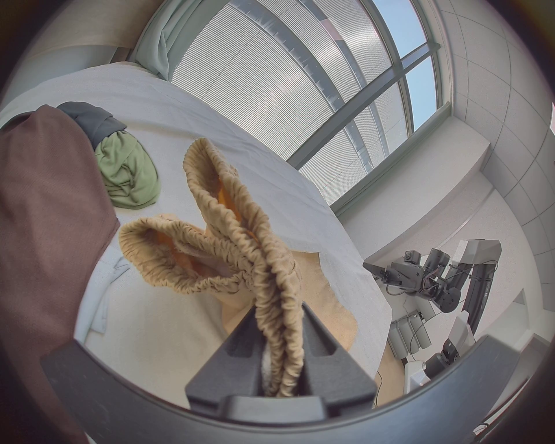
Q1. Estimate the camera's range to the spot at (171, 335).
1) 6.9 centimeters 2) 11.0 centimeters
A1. 2)

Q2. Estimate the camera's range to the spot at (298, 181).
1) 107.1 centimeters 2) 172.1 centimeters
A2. 1)

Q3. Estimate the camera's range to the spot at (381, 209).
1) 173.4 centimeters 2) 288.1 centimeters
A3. 1)

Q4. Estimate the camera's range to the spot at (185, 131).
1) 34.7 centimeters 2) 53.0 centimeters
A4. 1)

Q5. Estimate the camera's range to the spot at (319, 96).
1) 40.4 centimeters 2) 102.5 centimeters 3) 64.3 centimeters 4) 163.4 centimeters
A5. 2)

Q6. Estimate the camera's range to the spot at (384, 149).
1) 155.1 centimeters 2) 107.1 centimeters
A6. 1)

